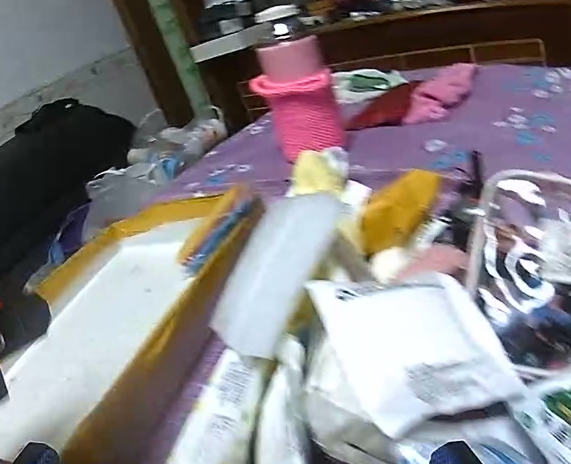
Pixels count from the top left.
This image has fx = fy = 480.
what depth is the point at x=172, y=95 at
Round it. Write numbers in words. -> one hundred eighty-one centimetres
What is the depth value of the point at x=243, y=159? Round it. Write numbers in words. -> seventy-two centimetres
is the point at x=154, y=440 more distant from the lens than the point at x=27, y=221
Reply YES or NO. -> NO
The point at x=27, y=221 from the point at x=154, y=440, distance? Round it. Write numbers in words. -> one hundred twenty-three centimetres
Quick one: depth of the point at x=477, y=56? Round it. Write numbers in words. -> one hundred eighteen centimetres
